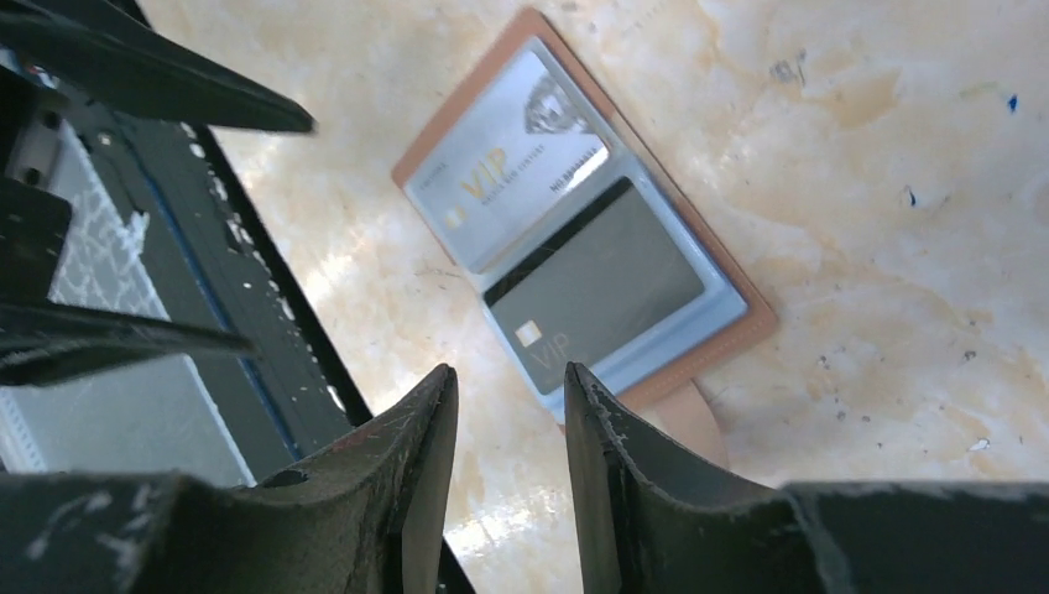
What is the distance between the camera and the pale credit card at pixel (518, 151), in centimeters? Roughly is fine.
22 cm
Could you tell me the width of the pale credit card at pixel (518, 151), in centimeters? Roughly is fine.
6 cm
